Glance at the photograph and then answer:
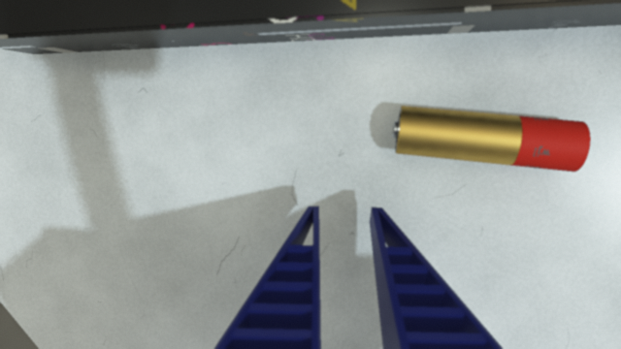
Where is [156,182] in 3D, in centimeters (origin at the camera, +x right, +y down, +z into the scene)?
(-5.4, 0.3, 15.0)

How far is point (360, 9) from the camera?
102 mm

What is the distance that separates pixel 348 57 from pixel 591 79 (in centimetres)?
7.0

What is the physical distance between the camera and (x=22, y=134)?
0.156 m

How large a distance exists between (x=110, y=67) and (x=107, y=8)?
0.124ft

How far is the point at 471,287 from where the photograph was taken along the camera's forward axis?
0.449ft

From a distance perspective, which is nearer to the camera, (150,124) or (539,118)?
(539,118)

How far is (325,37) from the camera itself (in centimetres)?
12.9

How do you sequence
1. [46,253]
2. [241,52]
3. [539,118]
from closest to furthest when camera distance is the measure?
[539,118], [241,52], [46,253]

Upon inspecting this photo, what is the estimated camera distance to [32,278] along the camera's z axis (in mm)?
165

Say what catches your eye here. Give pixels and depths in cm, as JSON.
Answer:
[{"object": "battery", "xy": [492, 138], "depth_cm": 11.6}]

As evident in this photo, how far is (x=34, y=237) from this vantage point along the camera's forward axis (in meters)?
0.162

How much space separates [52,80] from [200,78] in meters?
0.056

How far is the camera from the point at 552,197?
129 millimetres

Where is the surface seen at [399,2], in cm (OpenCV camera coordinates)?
(2.1, -4.1, 10.0)

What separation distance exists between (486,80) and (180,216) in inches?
4.32

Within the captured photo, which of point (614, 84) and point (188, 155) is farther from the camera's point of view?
point (188, 155)

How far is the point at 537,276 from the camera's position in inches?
5.23
